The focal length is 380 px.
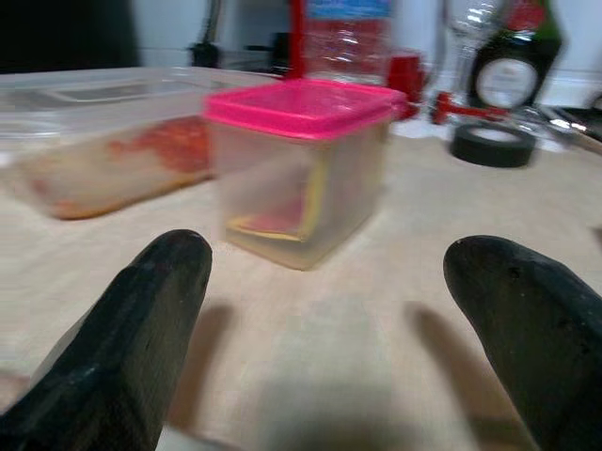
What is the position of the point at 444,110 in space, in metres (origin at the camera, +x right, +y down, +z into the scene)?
(0.161, -0.120, 0.423)

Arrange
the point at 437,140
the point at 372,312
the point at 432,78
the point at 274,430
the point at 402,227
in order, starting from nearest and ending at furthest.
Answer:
1. the point at 274,430
2. the point at 372,312
3. the point at 402,227
4. the point at 437,140
5. the point at 432,78

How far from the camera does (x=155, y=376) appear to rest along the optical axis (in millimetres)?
67

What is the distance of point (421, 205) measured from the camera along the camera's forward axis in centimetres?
23.5

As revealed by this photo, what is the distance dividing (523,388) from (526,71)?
0.442m

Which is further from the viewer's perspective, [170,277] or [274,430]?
[274,430]

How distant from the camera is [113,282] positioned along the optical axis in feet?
0.230

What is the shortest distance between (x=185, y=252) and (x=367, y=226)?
13.4cm

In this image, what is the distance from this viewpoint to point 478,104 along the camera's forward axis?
44.6 cm

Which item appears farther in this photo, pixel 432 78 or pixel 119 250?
pixel 432 78

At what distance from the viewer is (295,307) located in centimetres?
15.0

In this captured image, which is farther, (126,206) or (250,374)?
(126,206)

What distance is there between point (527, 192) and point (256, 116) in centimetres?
20.4

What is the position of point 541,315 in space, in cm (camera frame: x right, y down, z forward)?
(4.4, 1.7, 6.9)

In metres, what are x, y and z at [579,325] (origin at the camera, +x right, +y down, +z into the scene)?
(0.045, 0.017, 0.061)

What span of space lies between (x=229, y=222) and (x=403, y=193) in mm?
122

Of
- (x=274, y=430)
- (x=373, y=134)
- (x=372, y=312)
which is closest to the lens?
(x=274, y=430)

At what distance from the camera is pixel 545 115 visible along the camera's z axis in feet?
1.388

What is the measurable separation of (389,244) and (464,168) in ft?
0.484

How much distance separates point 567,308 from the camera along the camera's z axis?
64 millimetres

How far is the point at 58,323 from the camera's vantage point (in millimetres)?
142

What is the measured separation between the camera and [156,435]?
0.069 m

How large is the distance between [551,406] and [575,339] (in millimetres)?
15
